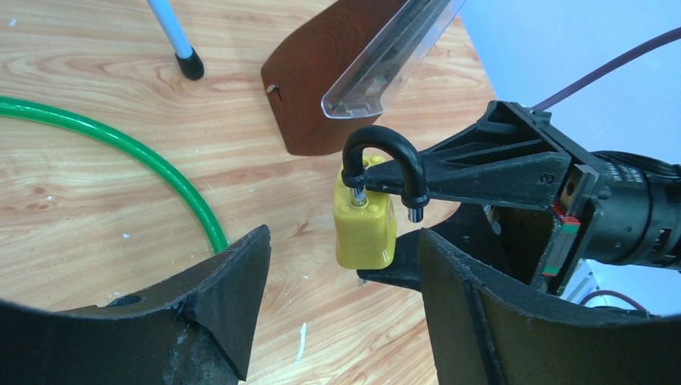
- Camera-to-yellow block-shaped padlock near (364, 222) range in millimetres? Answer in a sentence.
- Looking through the camera, the yellow block-shaped padlock near (364, 222) is about 148 millimeters away.
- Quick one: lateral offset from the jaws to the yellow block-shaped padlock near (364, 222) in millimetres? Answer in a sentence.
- Centering the tool tip on the yellow block-shaped padlock near (364, 222) calls for a sideways translation of 9 millimeters right.
